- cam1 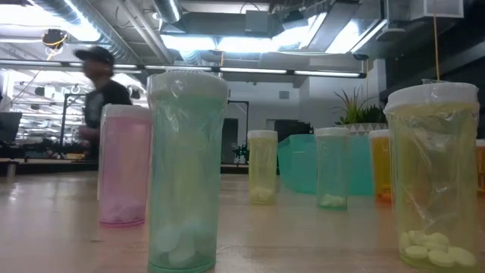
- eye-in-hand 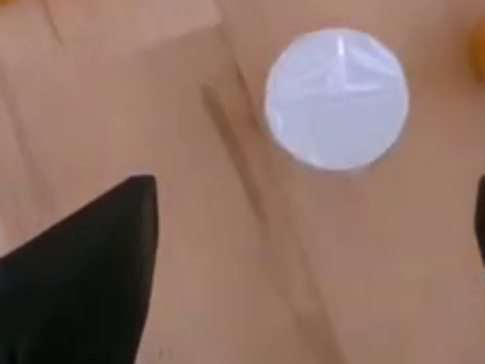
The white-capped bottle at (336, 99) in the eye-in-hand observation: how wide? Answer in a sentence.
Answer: Measured across, the white-capped bottle at (336, 99) in the eye-in-hand observation comes to 0.043 m.
